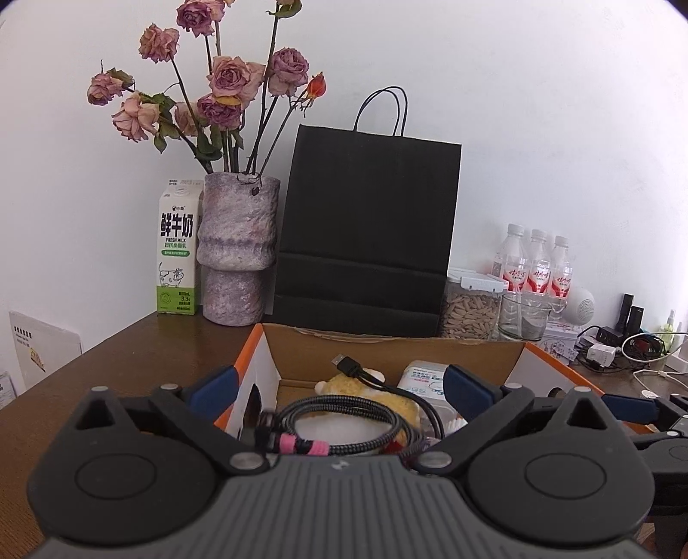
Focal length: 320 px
depth check: pixel 229,104 vs pixel 208,263, which is farther
It would be pixel 208,263.
In the actual world, pixel 207,362 is how far from pixel 225,350, in cm?
~4.4 centimetres
If you measured straight from pixel 483,376 to pixel 229,104 with a ruler, what would you get, in cm?
My estimate is 46.7 centimetres.
Is the camera closer to pixel 495,69 than to pixel 225,350? True or false?
False.
What distance is pixel 364,217 from the camera at, in cm?
Looks like 46.2 centimetres.
Pixel 483,376 is how far from the camera, in cm?
I'd estimate 36.2 centimetres.
If I'm looking through this camera, how far away is pixel 207,362, in cm?
36.8 centimetres from the camera.
